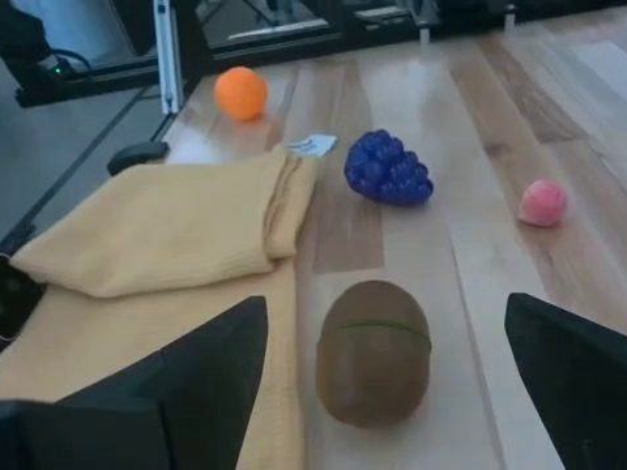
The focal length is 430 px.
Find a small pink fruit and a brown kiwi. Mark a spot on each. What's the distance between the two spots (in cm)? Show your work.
Small pink fruit: pixel (542, 210), depth ≈ 25.9 cm
Brown kiwi: pixel (374, 345), depth ≈ 17.5 cm
Difference across the image ≈ 12.4 cm
Depth difference = 25.9 - 17.5 = 8.4 cm
Distance = √(difference across the image² + depth difference²) = √(12.4² + 8.4²) = 15.0 cm
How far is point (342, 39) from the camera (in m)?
0.560
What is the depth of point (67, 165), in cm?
253.3
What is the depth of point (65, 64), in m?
0.633
